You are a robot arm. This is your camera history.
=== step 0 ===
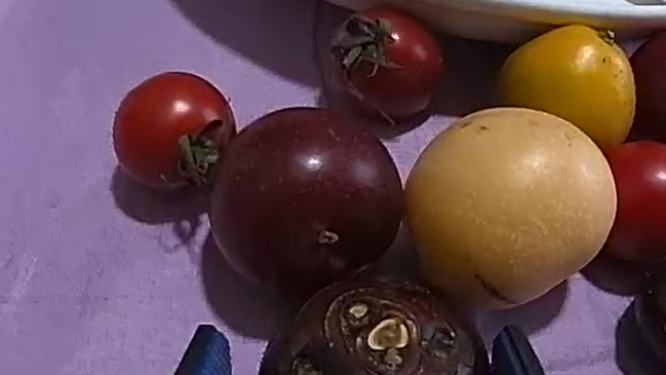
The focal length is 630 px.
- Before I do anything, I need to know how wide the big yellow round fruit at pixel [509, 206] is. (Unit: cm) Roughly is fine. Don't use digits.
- four centimetres
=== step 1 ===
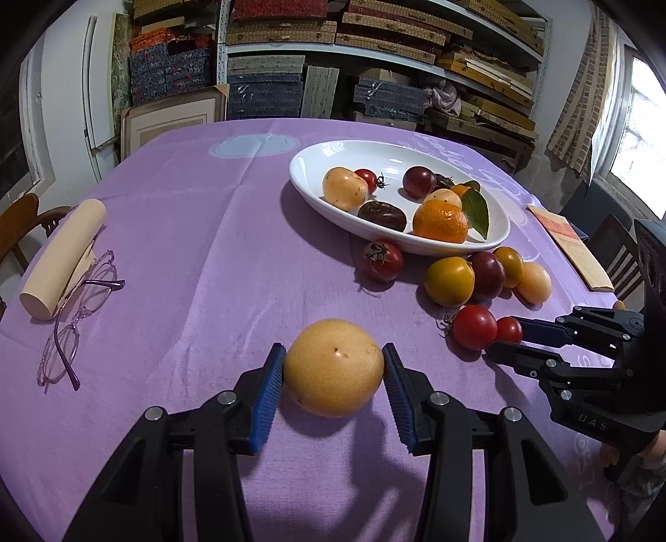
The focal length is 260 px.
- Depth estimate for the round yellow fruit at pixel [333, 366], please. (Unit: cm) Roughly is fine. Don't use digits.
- nine centimetres
